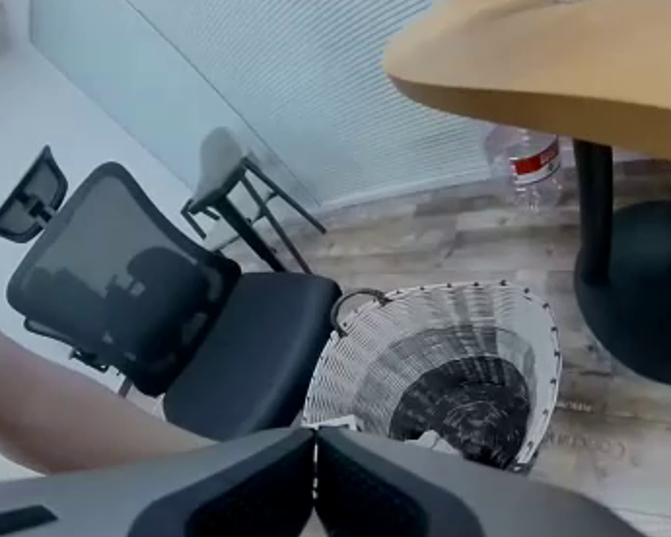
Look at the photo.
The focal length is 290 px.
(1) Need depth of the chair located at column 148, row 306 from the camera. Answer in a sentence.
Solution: Looking through the camera, the chair located at column 148, row 306 is about 778 millimeters away.
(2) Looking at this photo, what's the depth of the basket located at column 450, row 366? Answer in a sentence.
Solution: Seen from the camera, the basket located at column 450, row 366 lies at a depth of 677 millimeters.
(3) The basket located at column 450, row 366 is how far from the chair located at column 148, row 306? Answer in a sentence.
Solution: distance from the chair located at column 148, row 306 to the basket located at column 450, row 366 is roughly 857 millimeters
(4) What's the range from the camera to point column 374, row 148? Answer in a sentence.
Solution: From the viewpoint of this photo, point column 374, row 148 is 1323 millimeters away.
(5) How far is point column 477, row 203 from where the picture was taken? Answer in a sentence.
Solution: Measured from the camera, point column 477, row 203 is 1128 millimeters away.
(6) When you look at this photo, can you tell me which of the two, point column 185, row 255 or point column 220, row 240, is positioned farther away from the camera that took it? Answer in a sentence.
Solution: Of the pair point column 185, row 255 and point column 220, row 240, the one farther out is point column 220, row 240.
